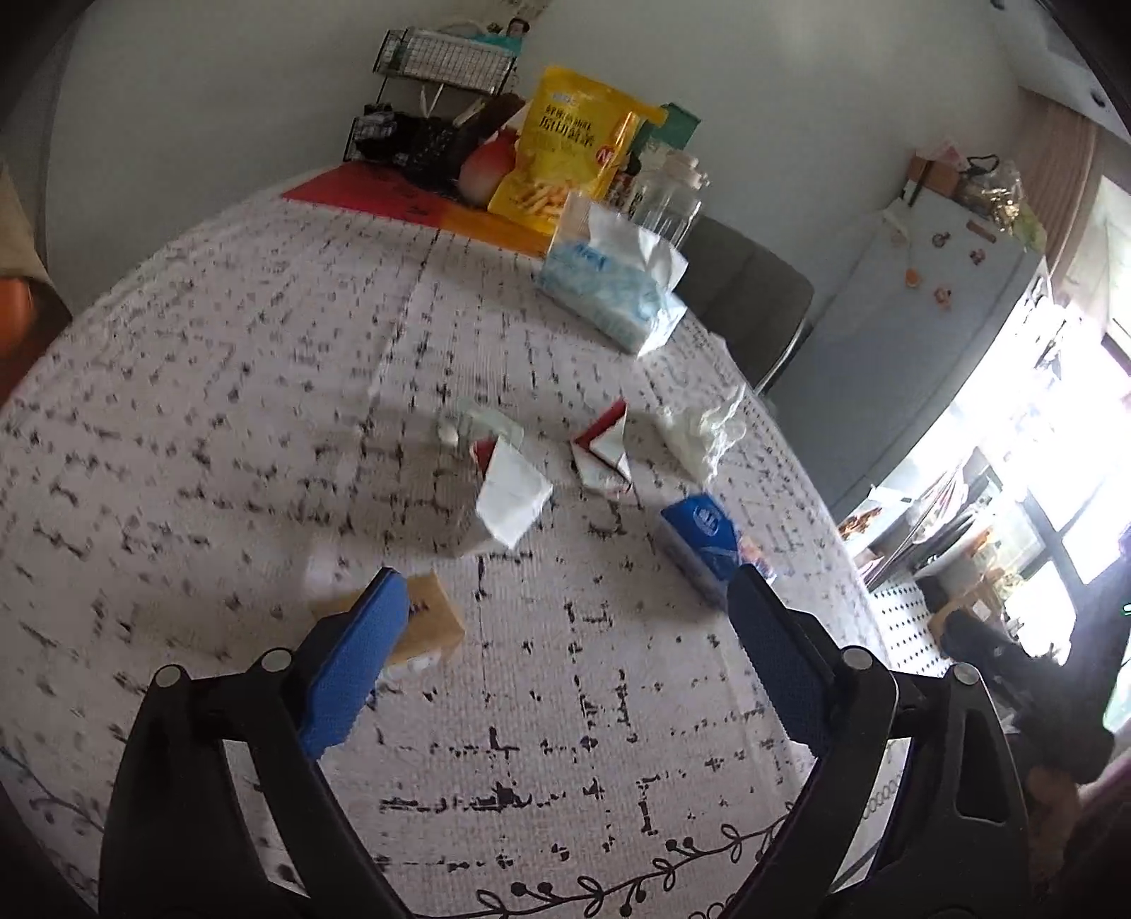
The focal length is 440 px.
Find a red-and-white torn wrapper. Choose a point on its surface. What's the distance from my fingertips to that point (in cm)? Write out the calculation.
Where the fingertips would meet: at (563, 567), depth ≈ 13.1 cm
Red-and-white torn wrapper: at (599, 451), depth ≈ 26.6 cm
Ahead = object depth − fingertip depth = 26.6 − 13.1 = 13.5 cm
Right of the fingertips ≈ 2.2 cm
Down from the fingertips ≈ -3.6 cm
Straight-line distance = √(ahead² + right² + down²) = √(13.5² + 2.2² + (-3.6)²) = 14.1 cm
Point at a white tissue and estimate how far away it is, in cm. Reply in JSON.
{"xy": [697, 435], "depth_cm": 28.9}
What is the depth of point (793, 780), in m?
0.153
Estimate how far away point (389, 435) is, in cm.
21.5
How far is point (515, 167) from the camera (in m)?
0.582
